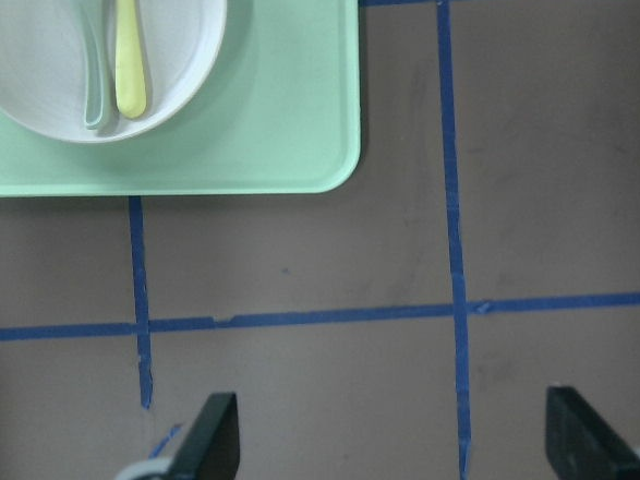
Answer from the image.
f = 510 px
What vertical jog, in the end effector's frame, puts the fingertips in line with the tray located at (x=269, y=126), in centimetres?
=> Up: 11 centimetres.
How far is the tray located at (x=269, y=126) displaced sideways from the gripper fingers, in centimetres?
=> Left: 8 centimetres.
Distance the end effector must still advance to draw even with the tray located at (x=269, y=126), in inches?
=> ~9 inches.
